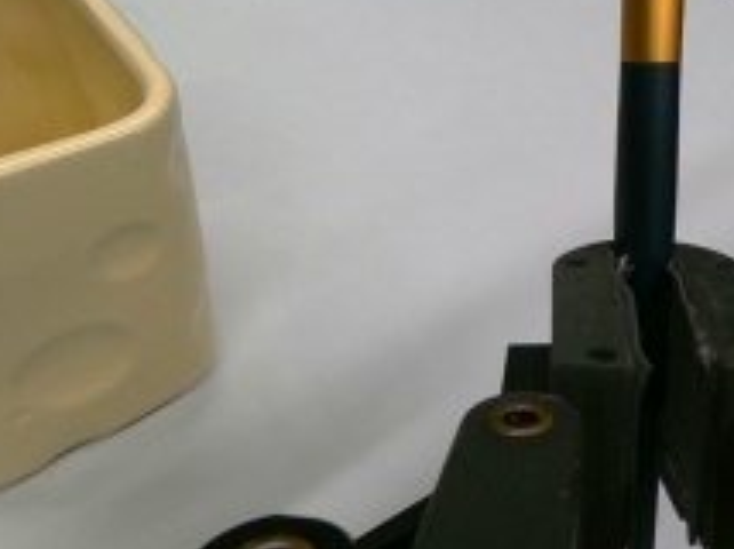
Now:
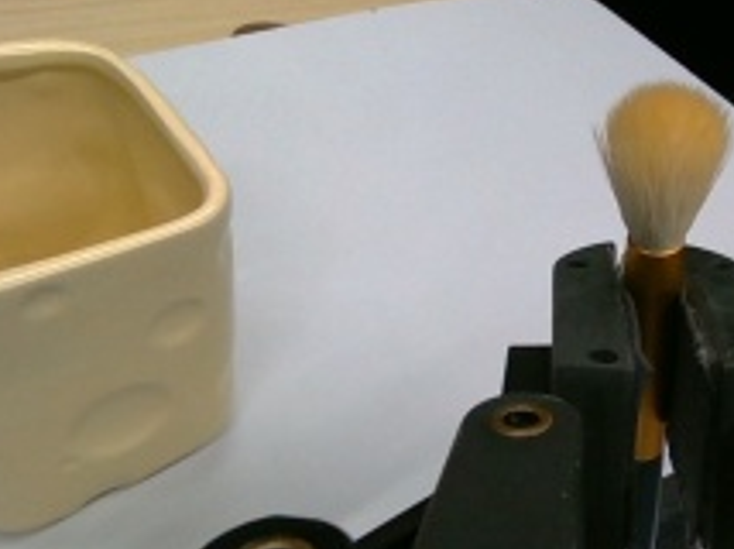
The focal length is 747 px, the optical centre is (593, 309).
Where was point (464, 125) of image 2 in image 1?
[467, 34]
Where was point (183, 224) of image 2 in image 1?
[114, 131]
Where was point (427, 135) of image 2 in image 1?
[426, 46]
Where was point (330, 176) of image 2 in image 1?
[320, 93]
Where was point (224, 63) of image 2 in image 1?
out of view
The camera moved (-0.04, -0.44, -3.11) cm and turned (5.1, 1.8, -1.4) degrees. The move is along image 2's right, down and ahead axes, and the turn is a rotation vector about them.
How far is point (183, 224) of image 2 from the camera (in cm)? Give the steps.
Match in image 1: (114, 131)
Lens distortion: small
With the camera's turn undone = (114, 131) rotated by (-5.1, -1.8, 1.4) degrees = (93, 185)
Parallax in x = 93 − 183 = -90 px
Pixels from centre = 93 − 593 = -500 px
Depth = (focal length × move right − pixels from centre × move ahead) / parallax = (747 × (-0.04) − (-500) × (-3.11)) / (-90) = (-29.88 − 1555) / (-90) = -1584.88 / (-90) = 17.6 cm
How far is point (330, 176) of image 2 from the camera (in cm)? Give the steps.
Match in image 1: (320, 93)
Lens distortion: small
With the camera's turn undone = (320, 93) rotated by (-5.1, -1.8, 1.4) degrees = (304, 155)
Parallax in x = 304 − 330 = -26 px
Pixels from centre = 304 − 593 = -289 px
Depth = (focal length × move right − pixels from centre × move ahead) / parallax = (747 × (-0.04) − (-289) × (-3.11)) / (-26) = (-29.88 − 898.79) / (-26) = -928.67 / (-26) = 35.7 cm
